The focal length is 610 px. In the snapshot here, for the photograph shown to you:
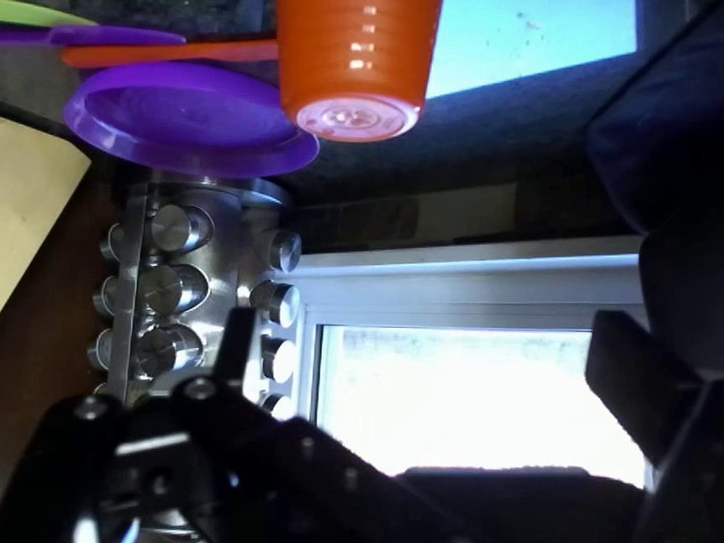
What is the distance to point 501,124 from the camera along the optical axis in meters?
0.47

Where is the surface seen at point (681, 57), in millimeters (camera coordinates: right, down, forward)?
(175, -119, 355)

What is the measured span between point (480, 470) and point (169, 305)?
1.613 ft

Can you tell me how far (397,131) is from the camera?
0.859 ft

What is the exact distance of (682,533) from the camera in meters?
0.08

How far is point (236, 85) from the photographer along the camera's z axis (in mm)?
379

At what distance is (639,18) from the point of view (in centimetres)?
32.9

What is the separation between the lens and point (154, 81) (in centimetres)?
36.3

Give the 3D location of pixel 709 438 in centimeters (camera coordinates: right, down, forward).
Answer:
(5.3, 2.6, 10.0)

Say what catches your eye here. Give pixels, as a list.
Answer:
- bright window (460, 394)

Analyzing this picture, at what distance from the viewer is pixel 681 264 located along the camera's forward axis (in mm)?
370

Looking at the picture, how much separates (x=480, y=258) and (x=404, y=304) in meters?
0.14

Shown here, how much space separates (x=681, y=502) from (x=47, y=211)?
530 mm

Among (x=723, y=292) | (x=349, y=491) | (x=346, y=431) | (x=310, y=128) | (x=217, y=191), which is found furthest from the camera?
(x=346, y=431)

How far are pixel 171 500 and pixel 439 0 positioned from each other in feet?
0.69

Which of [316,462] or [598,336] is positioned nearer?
[316,462]

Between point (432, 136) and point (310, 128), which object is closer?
point (310, 128)

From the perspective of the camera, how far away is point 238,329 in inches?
5.44
